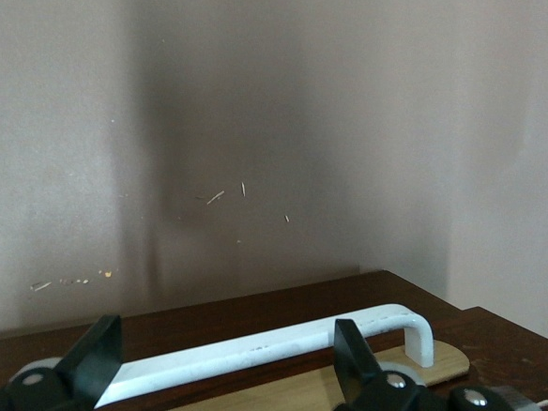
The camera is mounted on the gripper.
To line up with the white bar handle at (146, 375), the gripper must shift left.
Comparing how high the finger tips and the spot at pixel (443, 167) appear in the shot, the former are lower.
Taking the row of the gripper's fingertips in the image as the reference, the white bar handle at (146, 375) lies below it.
